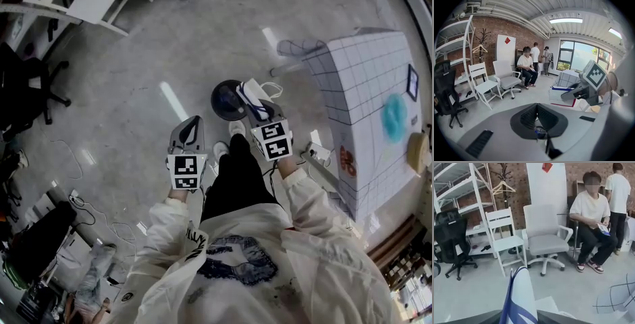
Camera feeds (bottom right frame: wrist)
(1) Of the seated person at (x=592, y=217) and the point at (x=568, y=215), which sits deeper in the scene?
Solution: The point at (x=568, y=215).
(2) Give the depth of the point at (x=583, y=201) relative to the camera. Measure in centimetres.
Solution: Roughly 110.6 cm.
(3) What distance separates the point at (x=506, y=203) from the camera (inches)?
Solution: Roughly 59.6 in.
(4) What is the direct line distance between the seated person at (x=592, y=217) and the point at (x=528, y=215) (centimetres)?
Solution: Roughly 85.1 cm.
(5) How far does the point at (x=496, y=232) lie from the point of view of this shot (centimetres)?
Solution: Roughly 205.5 cm.
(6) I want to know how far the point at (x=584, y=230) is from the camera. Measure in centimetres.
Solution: Roughly 110.7 cm.
